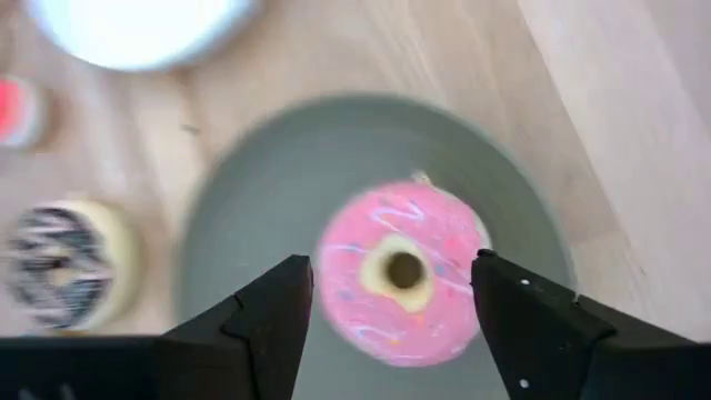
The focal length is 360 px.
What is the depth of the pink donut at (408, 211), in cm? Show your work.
Physical span ≈ 7.8 cm
Opposite edges: (388, 363), (411, 183)
Span in pixels = √((411 - 388)² + (363 - 183)²) = 181 px
Depth = focal length · physical span / span in pixels = 360 · 7.8 / 181 = 15.5 cm
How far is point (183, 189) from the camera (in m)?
0.222
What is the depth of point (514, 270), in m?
0.085
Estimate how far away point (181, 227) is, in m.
0.222
